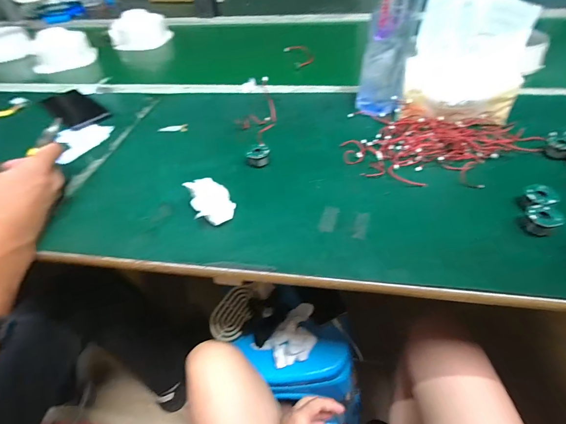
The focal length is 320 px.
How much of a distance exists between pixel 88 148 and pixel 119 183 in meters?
0.127

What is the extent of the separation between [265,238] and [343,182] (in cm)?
13.6

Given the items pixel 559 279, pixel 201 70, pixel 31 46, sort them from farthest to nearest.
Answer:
pixel 201 70 → pixel 31 46 → pixel 559 279

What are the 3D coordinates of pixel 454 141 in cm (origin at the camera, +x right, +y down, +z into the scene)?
(24.2, -9.9, 43.6)

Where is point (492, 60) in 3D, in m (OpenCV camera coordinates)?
(0.301, -0.217, 0.446)

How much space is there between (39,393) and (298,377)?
1.347 feet

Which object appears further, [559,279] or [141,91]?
[141,91]

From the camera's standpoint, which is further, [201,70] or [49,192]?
[201,70]

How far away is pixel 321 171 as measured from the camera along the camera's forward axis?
445 mm

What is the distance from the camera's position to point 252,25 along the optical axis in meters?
0.980

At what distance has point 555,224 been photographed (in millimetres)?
320

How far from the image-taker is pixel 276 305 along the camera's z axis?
63.6cm

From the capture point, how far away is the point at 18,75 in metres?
0.863

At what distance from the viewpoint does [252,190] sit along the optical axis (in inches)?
16.67

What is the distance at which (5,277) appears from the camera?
0.330 m

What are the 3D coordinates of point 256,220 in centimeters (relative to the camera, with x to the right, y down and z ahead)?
(-3.2, 1.1, 38.7)

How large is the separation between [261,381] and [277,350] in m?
0.118

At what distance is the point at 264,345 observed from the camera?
1.954 feet

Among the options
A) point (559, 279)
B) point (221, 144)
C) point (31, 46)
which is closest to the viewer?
point (559, 279)

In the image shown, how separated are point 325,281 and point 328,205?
11.3 cm

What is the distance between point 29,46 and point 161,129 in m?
0.637

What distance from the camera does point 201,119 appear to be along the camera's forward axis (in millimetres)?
564
